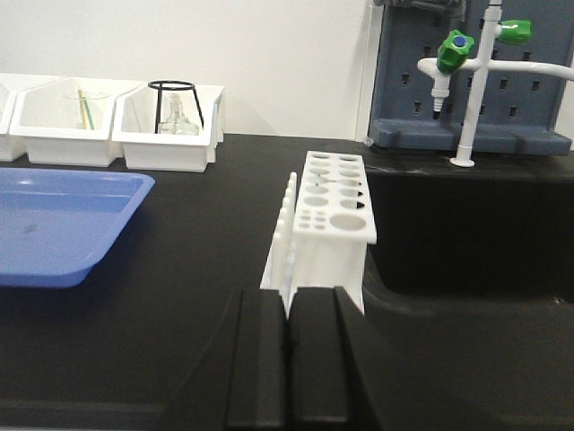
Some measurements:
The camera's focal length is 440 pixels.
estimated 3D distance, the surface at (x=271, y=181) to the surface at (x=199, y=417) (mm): 655
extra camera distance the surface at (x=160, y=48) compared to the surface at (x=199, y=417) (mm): 854
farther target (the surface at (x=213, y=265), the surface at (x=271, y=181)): surface at (x=271, y=181)
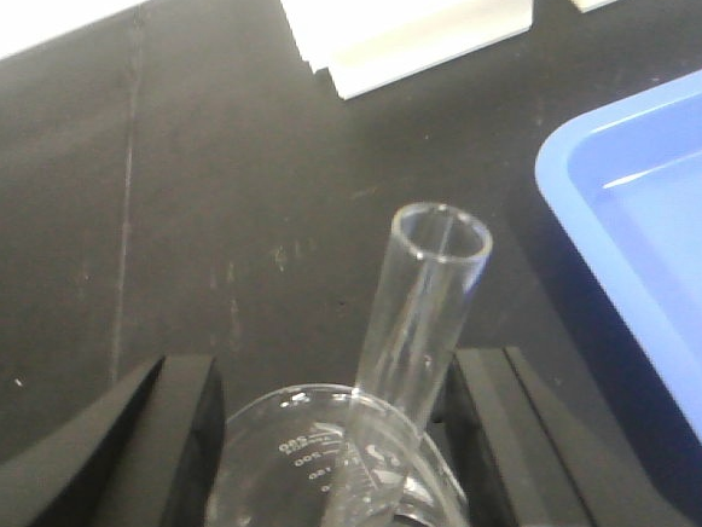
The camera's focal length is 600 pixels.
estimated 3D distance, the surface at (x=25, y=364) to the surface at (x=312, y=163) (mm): 206
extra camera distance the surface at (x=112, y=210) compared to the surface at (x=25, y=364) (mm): 63
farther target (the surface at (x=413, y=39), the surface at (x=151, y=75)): surface at (x=151, y=75)
